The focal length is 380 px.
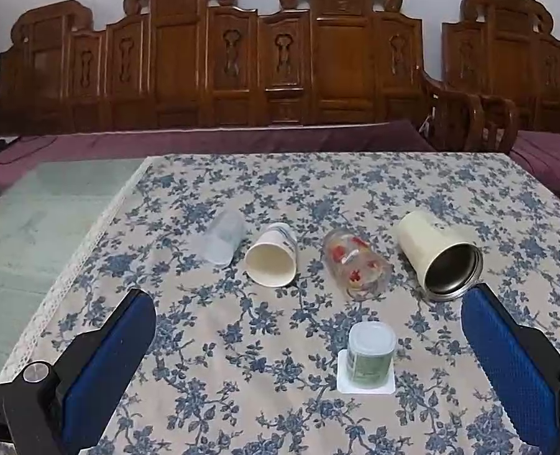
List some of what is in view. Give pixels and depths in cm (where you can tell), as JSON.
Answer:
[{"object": "clear plastic cup", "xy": [224, 236]}, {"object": "white square coaster", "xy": [366, 390], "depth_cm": 38.0}, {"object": "cream steel-lined tumbler", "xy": [441, 255]}, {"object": "bare glass tabletop", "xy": [18, 220]}, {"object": "white paper cup", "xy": [273, 255], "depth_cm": 51.5}, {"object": "blue floral tablecloth", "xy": [435, 189], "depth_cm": 77.2}]

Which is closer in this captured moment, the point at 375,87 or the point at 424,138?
the point at 424,138

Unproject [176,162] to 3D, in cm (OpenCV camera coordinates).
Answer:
(-26.4, -15.9, 93.3)

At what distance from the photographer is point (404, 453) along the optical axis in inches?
12.17

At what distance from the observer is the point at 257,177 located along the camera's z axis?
84.7cm

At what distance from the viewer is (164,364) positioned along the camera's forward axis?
414mm

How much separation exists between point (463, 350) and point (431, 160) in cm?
62.1

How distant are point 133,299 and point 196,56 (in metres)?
1.601

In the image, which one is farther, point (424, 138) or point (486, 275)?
point (424, 138)

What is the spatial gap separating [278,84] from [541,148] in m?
1.120

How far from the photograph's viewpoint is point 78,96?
5.132 ft

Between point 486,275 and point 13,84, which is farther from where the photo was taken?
point 13,84

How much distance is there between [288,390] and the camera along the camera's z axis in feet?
1.272

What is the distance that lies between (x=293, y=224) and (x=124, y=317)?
1.892 feet

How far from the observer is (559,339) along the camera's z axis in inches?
15.42

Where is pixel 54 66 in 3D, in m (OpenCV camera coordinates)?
(-1.132, -0.744, 1.520)

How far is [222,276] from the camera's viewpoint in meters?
0.555

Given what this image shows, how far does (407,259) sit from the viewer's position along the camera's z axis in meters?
0.537
